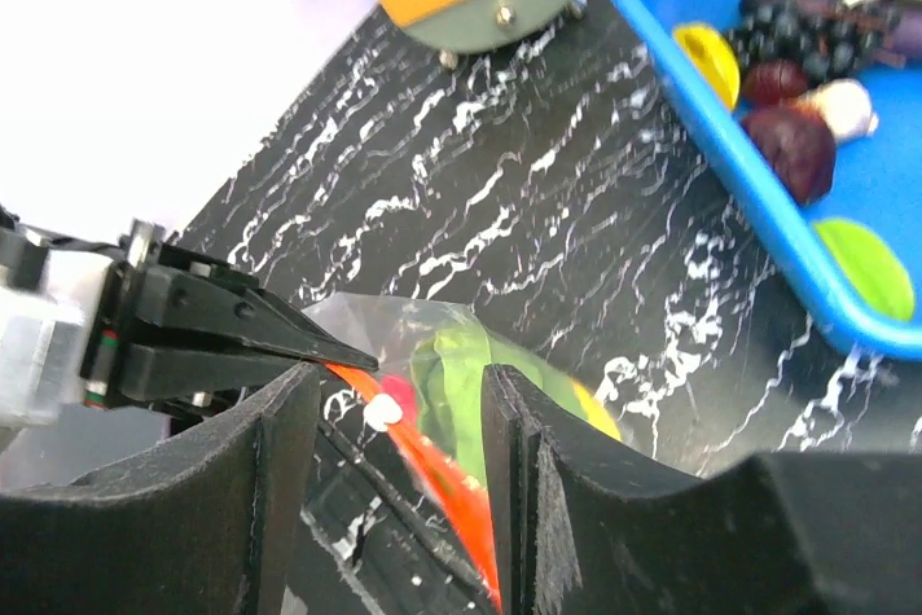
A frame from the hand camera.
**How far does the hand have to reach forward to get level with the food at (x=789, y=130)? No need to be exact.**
Approx. 11 inches.

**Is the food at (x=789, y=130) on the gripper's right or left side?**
Right.

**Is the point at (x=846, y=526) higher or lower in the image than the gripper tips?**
Lower.

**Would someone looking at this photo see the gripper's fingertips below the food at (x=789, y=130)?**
Yes.

